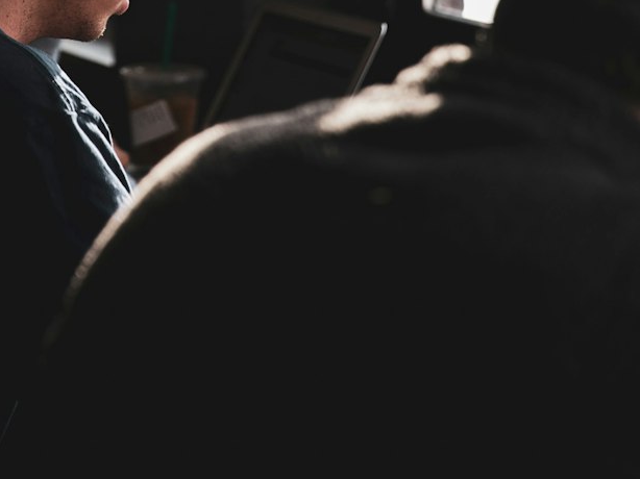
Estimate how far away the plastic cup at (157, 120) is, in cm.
318.1
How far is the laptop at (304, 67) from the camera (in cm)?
310.2
